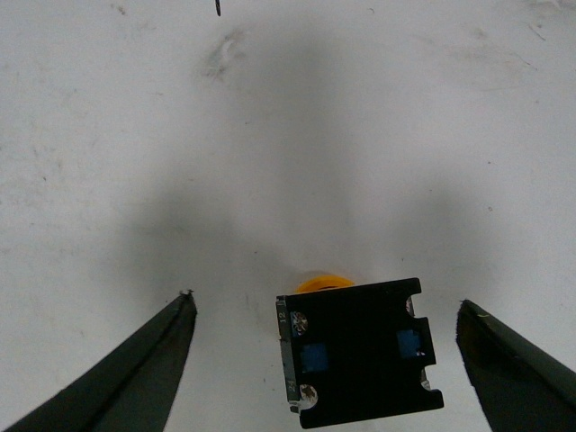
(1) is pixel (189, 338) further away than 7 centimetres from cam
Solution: yes
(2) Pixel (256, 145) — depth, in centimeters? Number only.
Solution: 17.3
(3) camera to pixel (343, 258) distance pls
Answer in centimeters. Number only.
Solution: 16.2
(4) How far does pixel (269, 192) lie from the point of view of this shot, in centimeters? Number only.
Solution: 16.8
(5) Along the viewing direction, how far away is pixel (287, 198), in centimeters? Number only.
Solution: 16.8
